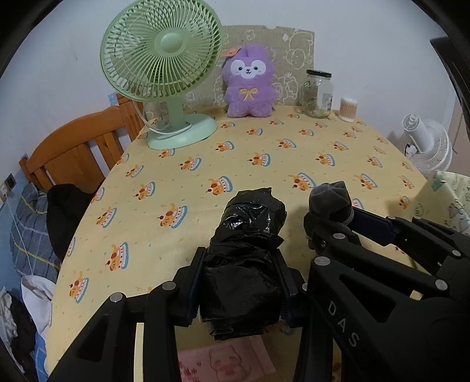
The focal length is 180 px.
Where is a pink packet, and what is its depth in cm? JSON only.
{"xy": [237, 360], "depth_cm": 9.9}
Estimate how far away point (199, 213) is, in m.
0.22
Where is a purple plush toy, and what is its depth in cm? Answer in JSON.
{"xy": [248, 73], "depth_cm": 36.6}
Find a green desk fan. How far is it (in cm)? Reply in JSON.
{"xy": [170, 56], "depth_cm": 19.1}
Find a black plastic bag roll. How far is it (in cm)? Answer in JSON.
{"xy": [240, 296], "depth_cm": 7.5}
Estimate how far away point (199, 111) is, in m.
0.49
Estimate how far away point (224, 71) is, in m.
0.39
